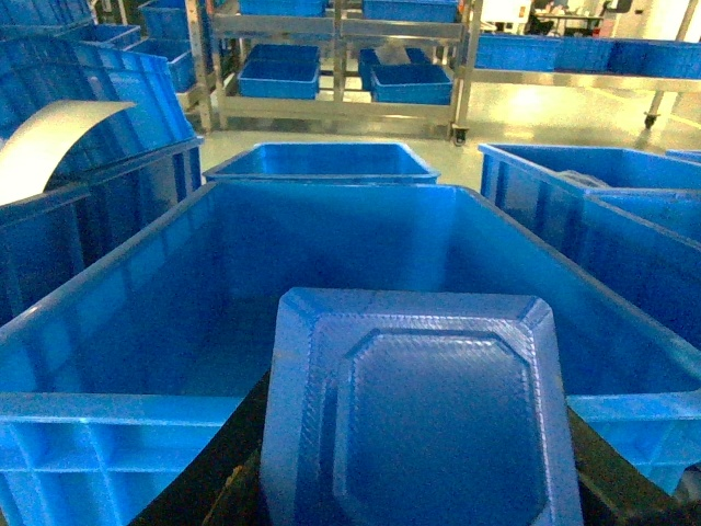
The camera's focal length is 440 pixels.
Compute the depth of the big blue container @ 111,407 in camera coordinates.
The z-distance from the camera to the big blue container @ 111,407 is 153 millimetres.
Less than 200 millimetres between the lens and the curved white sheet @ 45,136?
nope
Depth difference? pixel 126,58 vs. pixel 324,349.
The front-to-back separation from pixel 324,349 back to pixel 126,58 is 637 millimetres.
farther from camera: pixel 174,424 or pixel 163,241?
Out of pixel 174,424 and pixel 163,241, the one further from the camera is pixel 163,241.
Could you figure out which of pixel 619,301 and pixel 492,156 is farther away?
Of pixel 619,301 and pixel 492,156, the one farther from the camera is pixel 492,156.
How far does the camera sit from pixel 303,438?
The depth of pixel 303,438 is 64 millimetres.
